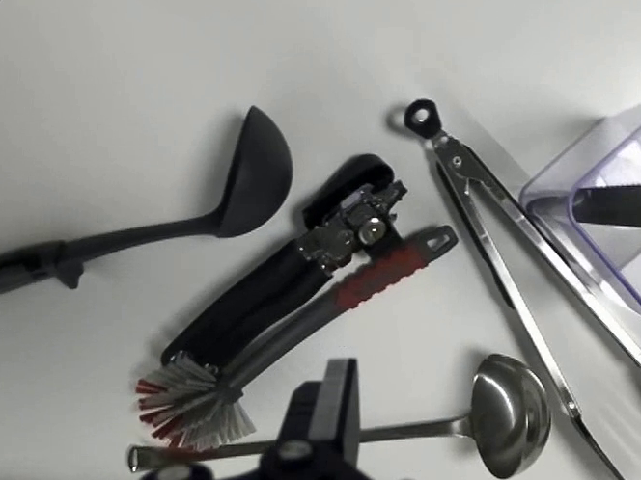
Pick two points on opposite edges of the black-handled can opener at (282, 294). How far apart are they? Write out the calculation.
Physical span ≈ 19.3 cm
Endpoints: (212, 367), (394, 179)
Span in pixels = √((394 - 212)² + (367 - 179)²) = 262 px
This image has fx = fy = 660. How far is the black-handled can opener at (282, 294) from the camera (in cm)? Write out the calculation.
Depth = focal length · physical span / span in pixels = 660 · 19.3 / 262 = 48.6 cm
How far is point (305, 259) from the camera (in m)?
0.460
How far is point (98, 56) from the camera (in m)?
0.467
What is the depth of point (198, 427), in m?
0.498
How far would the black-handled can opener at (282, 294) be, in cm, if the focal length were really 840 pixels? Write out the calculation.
Depth = focal length · physical span / span in pixels = 840 · 19.3 / 262 = 61.9 cm
